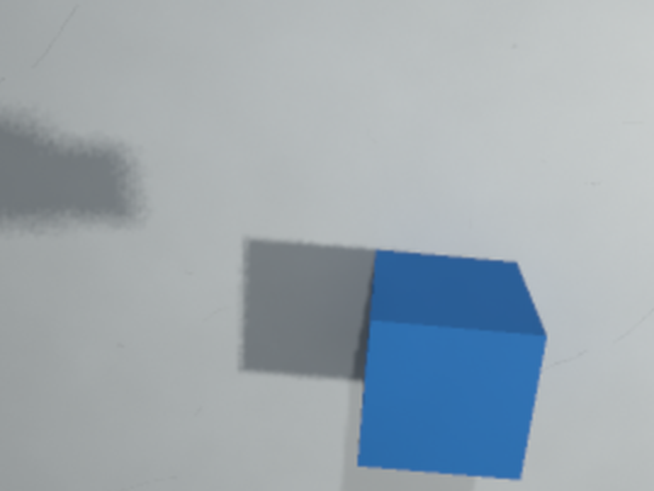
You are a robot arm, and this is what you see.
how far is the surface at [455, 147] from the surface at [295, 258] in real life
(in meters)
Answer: 0.055 m
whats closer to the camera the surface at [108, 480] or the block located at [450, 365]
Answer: the block located at [450, 365]
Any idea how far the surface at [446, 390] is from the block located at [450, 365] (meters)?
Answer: 0.007 m
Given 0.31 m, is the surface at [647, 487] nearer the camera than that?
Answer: yes
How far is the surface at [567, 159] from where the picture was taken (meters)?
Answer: 0.172 m
